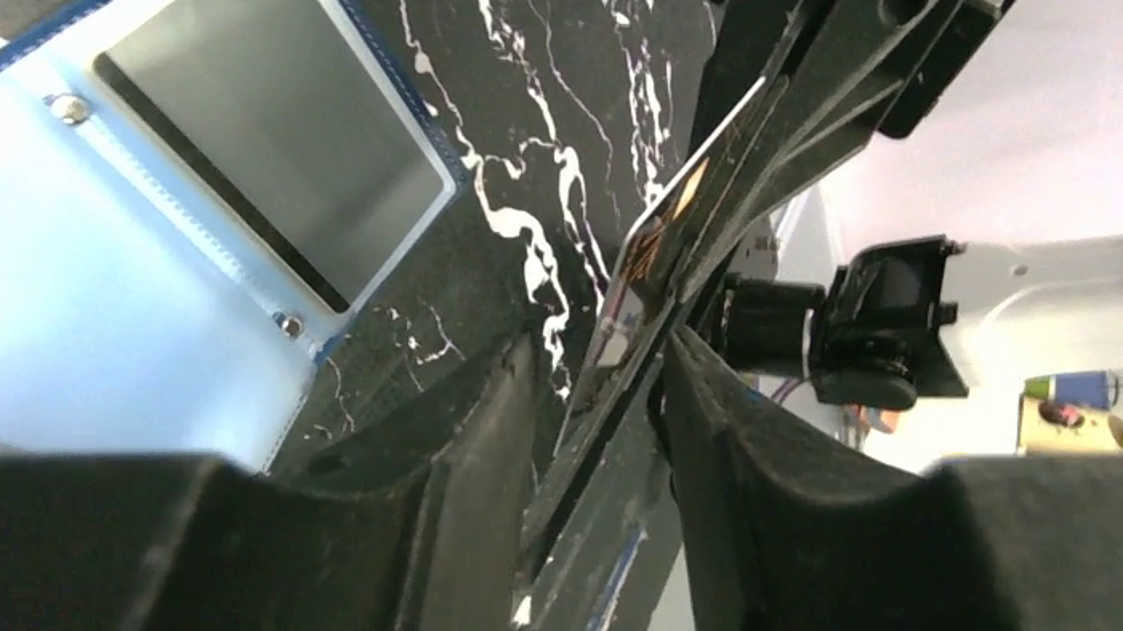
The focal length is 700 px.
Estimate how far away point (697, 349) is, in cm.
12.3
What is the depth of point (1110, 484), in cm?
3.3
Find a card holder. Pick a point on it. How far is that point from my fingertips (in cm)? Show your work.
Where the fingertips would meet: pixel (597, 336), depth ≈ 14.9 cm
Card holder: pixel (204, 173), depth ≈ 15.8 cm
Ahead = object depth - fingertip depth = 15.8 - 14.9 = 0.9 cm
Right of the fingertips ≈ -9.1 cm
Down from the fingertips ≈ -3.6 cm
Straight-line distance = √(ahead² + right² + down²) = √(0.9² + (-9.1)² + (-3.6)²) = 9.8 cm
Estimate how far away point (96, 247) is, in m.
0.139
